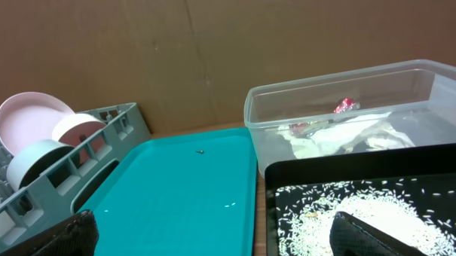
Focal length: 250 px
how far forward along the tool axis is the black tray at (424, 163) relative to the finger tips Roughly 8.1 in.
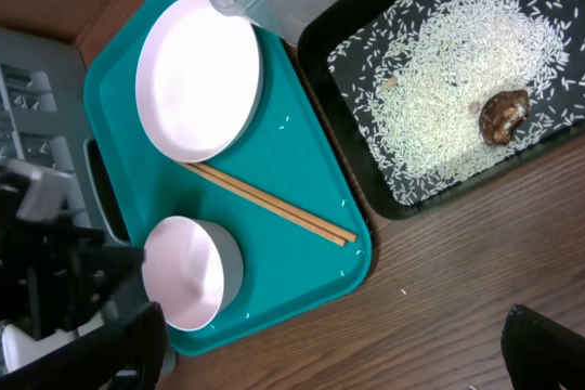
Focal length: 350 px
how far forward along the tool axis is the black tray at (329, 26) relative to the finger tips Roughly 10.7 in.
